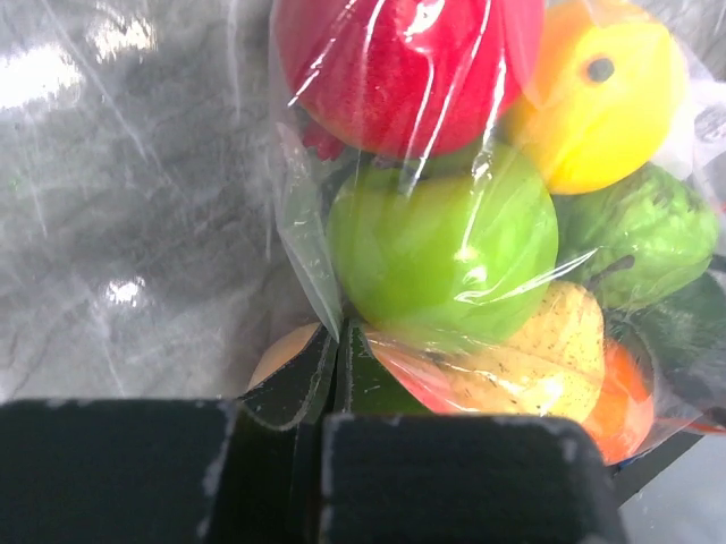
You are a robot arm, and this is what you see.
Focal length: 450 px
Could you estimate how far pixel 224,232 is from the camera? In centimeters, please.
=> 17.1
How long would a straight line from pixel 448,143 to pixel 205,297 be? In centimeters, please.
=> 11.0
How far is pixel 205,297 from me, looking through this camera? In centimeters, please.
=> 17.7
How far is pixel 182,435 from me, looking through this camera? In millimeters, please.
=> 32
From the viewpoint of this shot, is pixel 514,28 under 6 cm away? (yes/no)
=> no
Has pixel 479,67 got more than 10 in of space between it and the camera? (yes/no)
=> no
